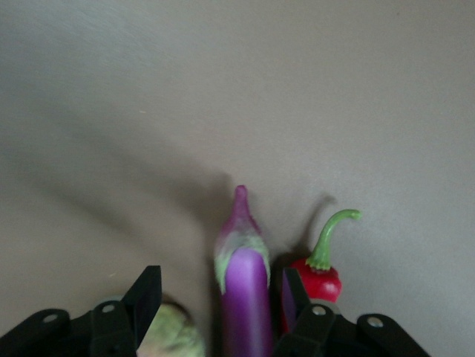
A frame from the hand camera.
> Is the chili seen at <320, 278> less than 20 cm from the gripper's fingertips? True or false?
True.
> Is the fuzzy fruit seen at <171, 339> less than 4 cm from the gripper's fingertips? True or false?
False.
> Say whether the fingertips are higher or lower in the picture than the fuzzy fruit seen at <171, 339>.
Higher.
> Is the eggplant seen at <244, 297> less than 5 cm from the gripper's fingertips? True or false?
True.
